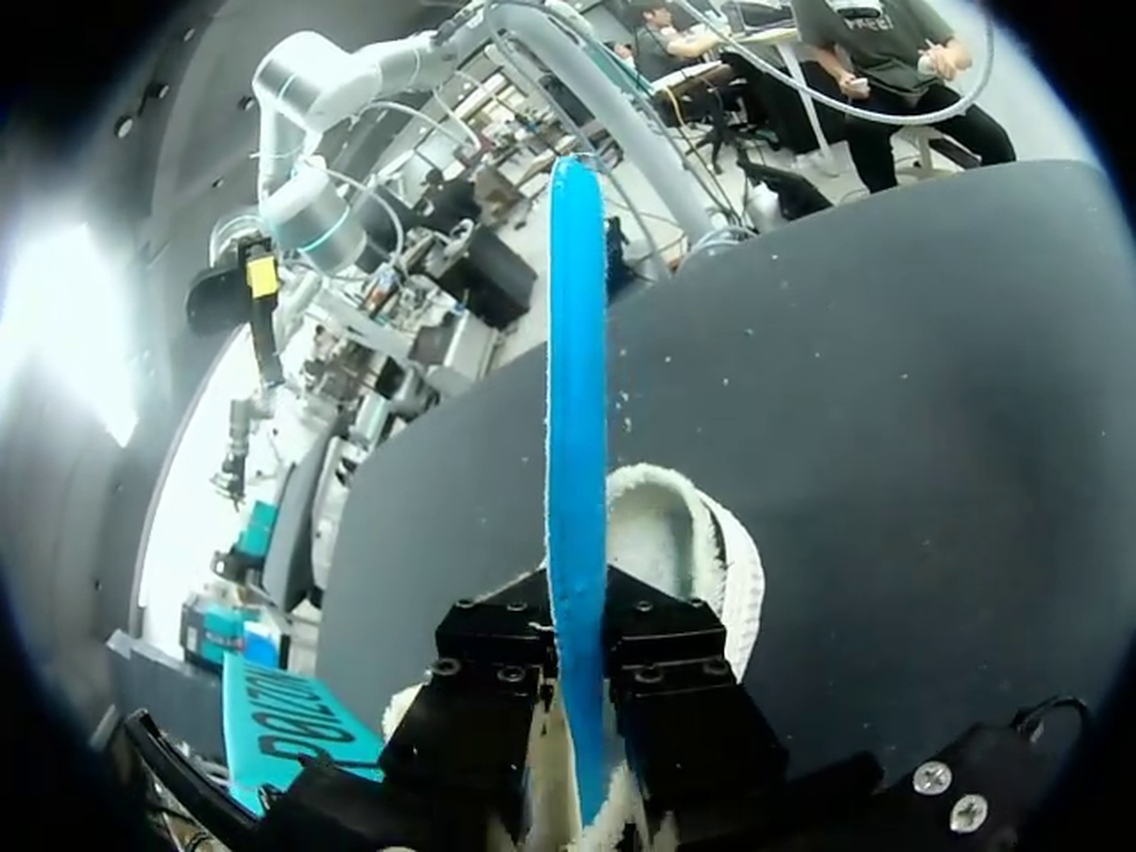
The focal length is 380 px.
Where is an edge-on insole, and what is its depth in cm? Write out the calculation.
Pixel: (575, 410)
Edges: (545, 488), (604, 489)
Size in the image = sqrt((604 - 545)**2 + (489 - 488)**2) = 59 px
Physical size ~ 1.2 cm
Distance = focal length * physical size / size in the image = 380 * 1.2 / 59 = 7.7 cm
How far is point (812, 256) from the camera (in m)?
0.182
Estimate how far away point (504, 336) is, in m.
2.152
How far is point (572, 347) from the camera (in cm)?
7.0
